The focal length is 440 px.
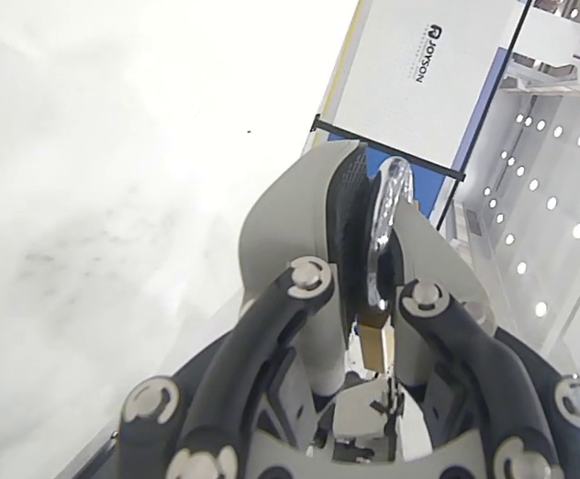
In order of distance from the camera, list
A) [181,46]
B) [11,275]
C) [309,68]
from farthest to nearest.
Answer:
[309,68] > [181,46] > [11,275]

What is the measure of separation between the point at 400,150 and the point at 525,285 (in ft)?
21.523

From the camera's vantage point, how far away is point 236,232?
52.9 centimetres

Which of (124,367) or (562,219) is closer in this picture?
(124,367)

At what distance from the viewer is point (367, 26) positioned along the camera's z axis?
9.745ft

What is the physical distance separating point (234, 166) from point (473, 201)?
1038.0 cm

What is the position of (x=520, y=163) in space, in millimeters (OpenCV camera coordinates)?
(5089, -1639, 8909)

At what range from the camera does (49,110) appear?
20.9 centimetres

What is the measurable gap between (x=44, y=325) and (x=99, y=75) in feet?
0.475

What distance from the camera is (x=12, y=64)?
0.182 metres

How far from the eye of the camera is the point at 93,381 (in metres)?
0.368

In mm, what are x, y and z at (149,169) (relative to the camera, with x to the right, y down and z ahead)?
(-91, -46, 303)

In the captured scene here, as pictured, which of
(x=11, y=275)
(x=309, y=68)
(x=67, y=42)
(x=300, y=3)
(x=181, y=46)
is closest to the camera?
(x=67, y=42)

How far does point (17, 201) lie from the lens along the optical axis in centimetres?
21.9

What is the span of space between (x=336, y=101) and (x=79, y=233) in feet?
10.580

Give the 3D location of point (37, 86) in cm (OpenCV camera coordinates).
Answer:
(-10.6, -6.4, 19.7)

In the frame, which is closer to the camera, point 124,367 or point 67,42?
point 67,42

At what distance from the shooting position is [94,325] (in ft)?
1.083

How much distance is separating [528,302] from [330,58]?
9.017 metres

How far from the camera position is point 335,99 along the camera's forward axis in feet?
10.755

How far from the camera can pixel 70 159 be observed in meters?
0.234

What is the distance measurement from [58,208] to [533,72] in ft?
32.045

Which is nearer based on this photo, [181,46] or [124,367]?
[181,46]
